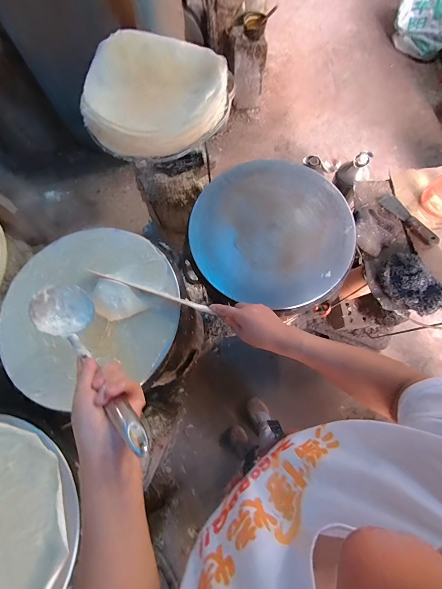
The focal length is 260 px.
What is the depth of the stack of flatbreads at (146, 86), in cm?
68.5
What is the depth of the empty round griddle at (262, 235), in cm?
60.1
